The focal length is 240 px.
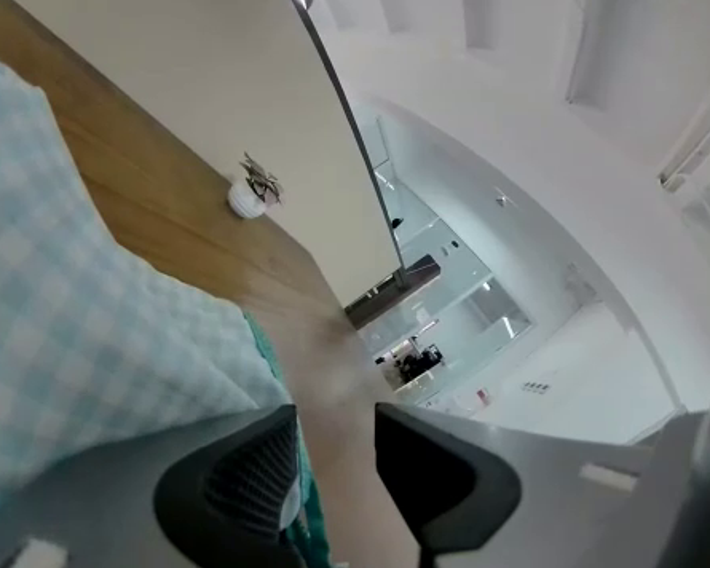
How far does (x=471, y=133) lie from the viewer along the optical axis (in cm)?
185.6

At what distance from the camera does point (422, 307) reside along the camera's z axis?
10.915 ft

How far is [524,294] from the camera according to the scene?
9.505 feet

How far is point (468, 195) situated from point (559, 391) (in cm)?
290.8

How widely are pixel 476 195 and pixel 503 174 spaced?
5.768ft

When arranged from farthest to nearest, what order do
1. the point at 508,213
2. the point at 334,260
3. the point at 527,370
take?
the point at 508,213
the point at 527,370
the point at 334,260

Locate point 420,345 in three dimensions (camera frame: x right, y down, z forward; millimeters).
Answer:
(1001, 934, 3555)

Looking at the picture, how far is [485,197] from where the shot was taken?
3196 mm

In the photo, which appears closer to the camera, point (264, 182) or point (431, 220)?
point (264, 182)

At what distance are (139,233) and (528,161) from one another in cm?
235.5

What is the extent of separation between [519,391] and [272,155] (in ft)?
8.100

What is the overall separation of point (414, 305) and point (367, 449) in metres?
3.244

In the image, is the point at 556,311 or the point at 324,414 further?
the point at 556,311

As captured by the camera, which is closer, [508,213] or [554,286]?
[554,286]

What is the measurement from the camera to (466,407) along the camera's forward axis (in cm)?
218.5

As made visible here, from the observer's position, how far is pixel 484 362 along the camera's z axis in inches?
116.17

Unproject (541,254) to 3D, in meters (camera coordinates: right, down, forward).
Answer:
(2.526, -0.409, 2.822)

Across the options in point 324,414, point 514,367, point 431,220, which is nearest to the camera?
point 324,414

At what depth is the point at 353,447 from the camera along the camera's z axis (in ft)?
0.684

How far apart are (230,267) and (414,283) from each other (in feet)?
5.105

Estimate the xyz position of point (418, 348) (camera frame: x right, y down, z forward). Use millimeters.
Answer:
(978, 983, 3552)

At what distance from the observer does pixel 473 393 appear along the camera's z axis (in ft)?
7.401

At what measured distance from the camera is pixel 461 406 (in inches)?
87.29
